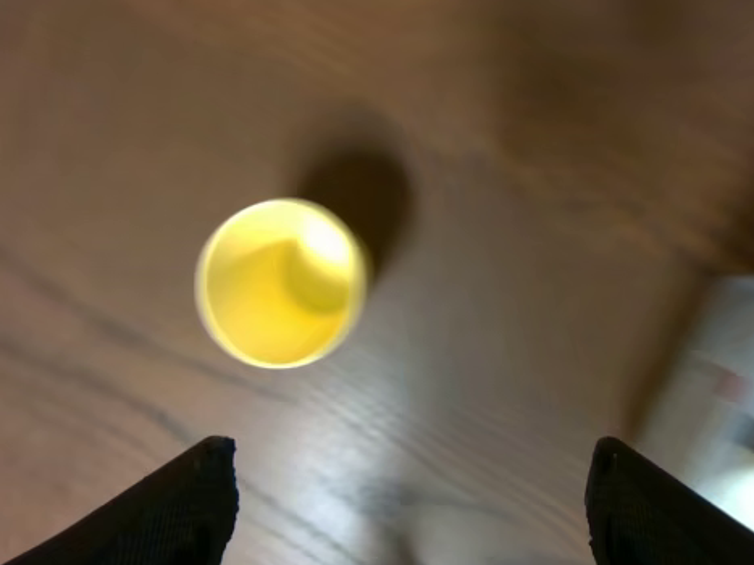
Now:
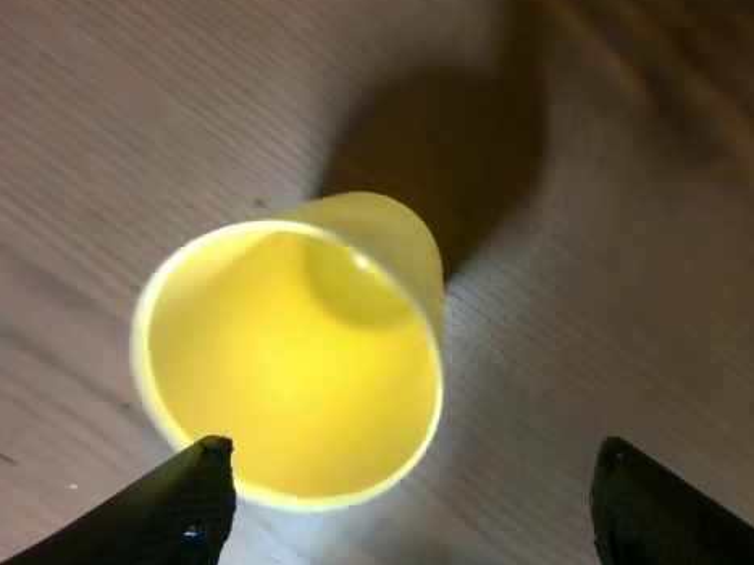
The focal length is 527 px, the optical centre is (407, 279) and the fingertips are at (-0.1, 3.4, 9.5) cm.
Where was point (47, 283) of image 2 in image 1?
[109, 330]
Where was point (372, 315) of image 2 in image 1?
[329, 303]
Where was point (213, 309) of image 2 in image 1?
[239, 286]
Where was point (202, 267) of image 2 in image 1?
[229, 248]
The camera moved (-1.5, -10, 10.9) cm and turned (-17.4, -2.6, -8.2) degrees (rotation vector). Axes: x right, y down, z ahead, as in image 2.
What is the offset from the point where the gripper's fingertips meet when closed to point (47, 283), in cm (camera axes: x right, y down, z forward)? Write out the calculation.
In image 1: (109, 330)
Lens distortion: small
Without the rotation = (109, 330) rotated by (17.4, 2.6, 8.2) degrees = (139, 127)
Disparity in y = 127 − 283 = -156 px
Pixels from centre = 127 − 279 = -152 px
Depth = (focal length × move down − pixels from centre × move ahead) / disparity = (527 × (-10) − (-152) × 10.9) / (-156) = (-5270 − (-1656.8)) / (-156) = -3613.2 / (-156) = 23.2 cm
Right of the camera ≈ -16.1 cm
Down from the camera ≈ 0.2 cm
From the fingertips = (right, down, depth) − fingertips = (-16.1, 0.2, 23.2) − (-0.1, 3.4, 9.5) = (-16.0, -3.2, 13.7) cm
Is that point where the fingertips would close? no
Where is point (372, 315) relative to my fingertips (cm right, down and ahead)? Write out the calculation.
In image 1: (329, 303)
Lens distortion: small
Without the rotation = (329, 303) rotated by (17.4, 2.6, 8.2) degrees = (360, 130)
Disparity in y = 130 − 315 = -185 px
Pixels from centre = 130 − 279 = -149 px
Depth = (focal length × move down − pixels from centre × move ahead) / disparity = (527 × (-10) − (-149) × 10.9) / (-185) = (-5270 − (-1624.1)) / (-185) = -3645.9 / (-185) = 19.7 cm
Right of the camera = (x − centre x) × depth / focal length = (372 − 407) × 19.7 / 527 = -1.3 cm
Down from the camera = (y − centre y) × depth / focal length = (315 − 279) × 19.7 / 527 = 1.3 cm
From the fingertips = (right, down, depth) − fingertips = (-1.3, 1.3, 19.7) − (-0.1, 3.4, 9.5) = (-1.2, -2.1, 10.2) cm
Is that point where the fingertips would close? no
